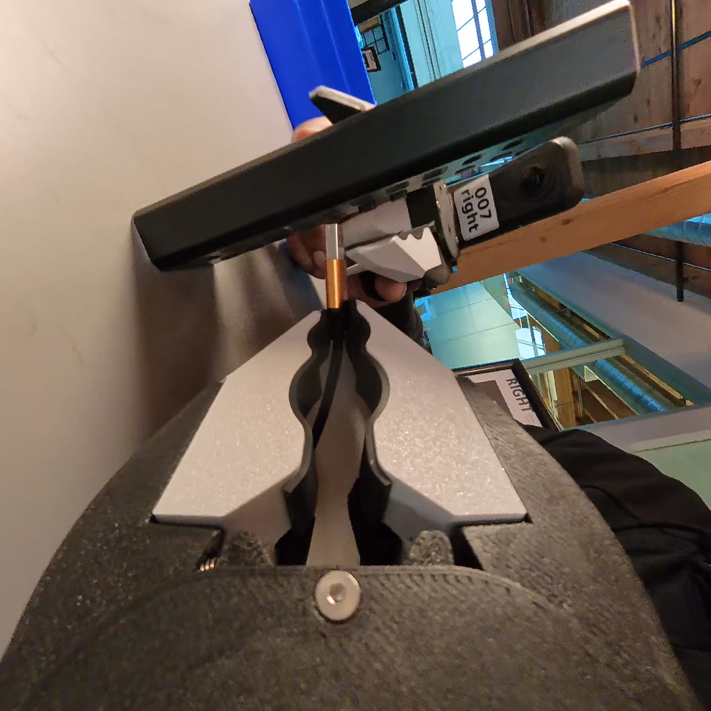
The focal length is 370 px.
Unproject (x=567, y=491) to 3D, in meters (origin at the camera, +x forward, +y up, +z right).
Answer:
(0.071, -0.025, 0.039)

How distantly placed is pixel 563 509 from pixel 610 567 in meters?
0.010

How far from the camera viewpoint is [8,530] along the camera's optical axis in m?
0.075

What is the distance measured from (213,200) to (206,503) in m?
0.105

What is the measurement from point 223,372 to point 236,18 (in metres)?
0.366

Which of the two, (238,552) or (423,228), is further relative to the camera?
(423,228)

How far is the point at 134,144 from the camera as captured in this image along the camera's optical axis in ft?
0.478

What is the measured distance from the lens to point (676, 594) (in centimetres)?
28.1

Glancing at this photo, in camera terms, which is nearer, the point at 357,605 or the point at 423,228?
the point at 357,605

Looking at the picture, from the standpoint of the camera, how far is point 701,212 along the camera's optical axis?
160.8 centimetres

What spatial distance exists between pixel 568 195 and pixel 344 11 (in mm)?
338

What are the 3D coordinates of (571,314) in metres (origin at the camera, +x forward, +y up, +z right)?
(4.651, 0.513, 2.616)

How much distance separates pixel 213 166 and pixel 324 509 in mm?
222

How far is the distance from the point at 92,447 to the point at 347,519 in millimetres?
214

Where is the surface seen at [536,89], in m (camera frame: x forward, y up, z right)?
(0.106, 0.076, 0.051)

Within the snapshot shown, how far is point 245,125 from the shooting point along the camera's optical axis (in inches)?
11.07

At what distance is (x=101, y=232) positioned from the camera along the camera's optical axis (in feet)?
0.388

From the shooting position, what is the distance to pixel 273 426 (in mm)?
81

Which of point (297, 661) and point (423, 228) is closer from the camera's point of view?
point (297, 661)

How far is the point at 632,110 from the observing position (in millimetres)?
3684

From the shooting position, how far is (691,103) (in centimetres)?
302.5
